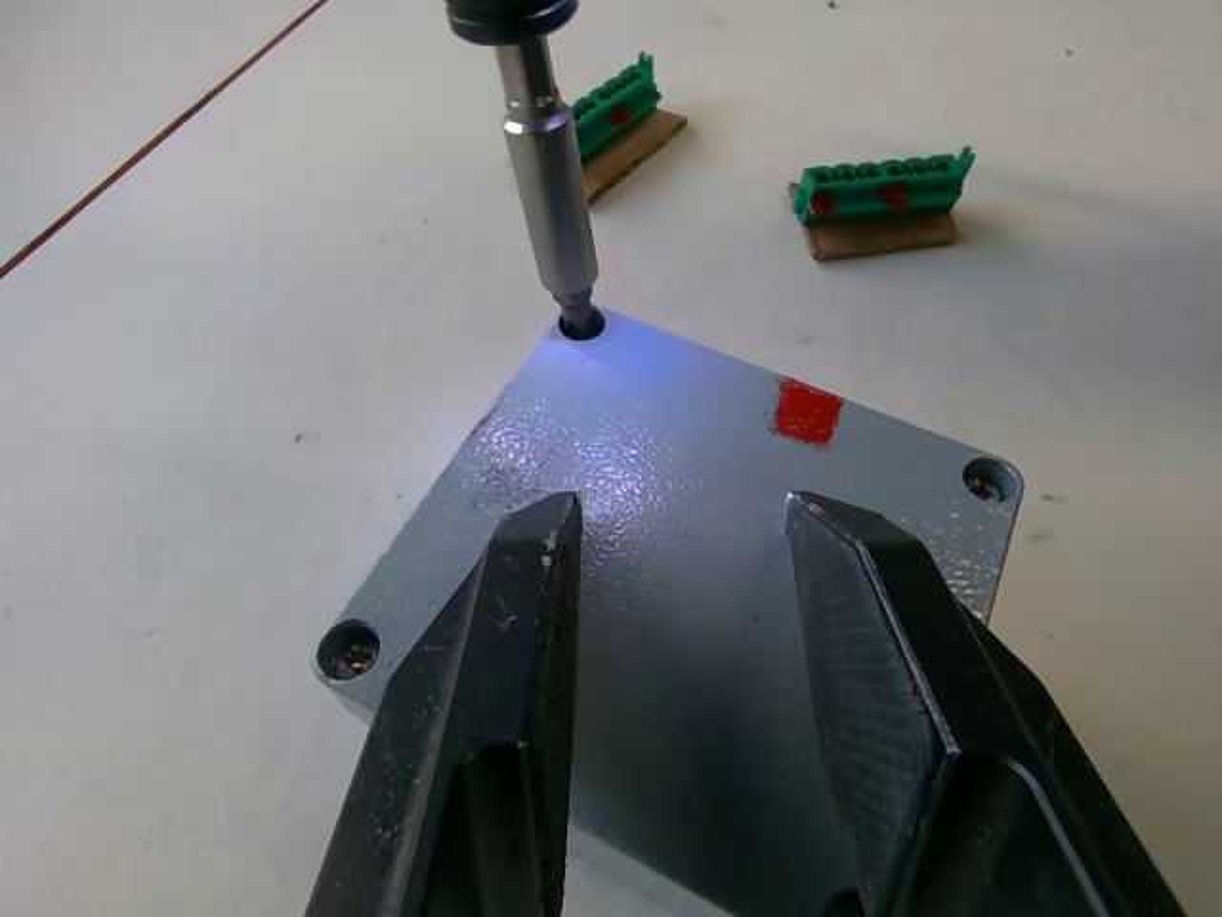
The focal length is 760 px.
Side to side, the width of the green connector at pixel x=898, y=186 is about 0.6 inches.
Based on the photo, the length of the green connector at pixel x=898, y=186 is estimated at 1.8 inches.
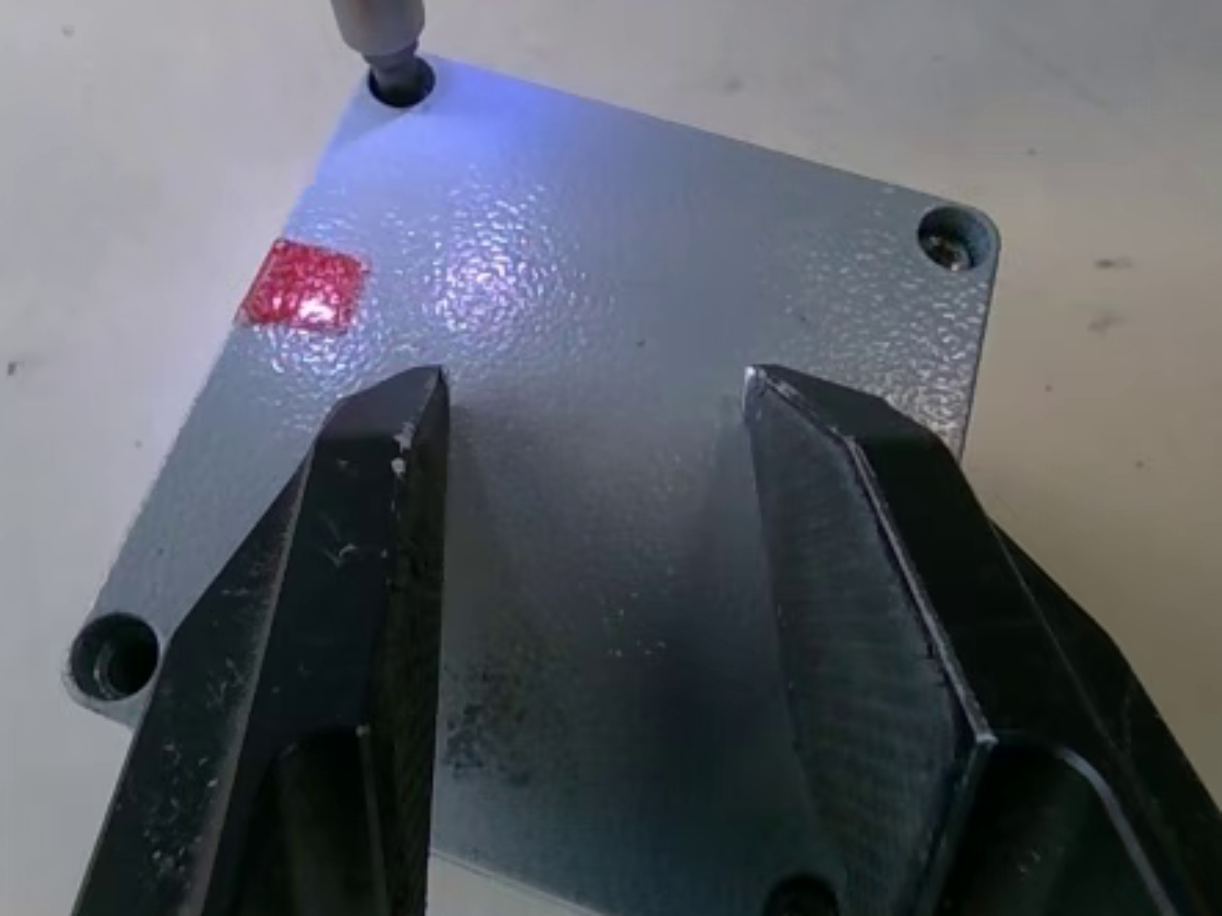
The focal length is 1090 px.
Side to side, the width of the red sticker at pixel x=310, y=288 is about 0.4 inches.
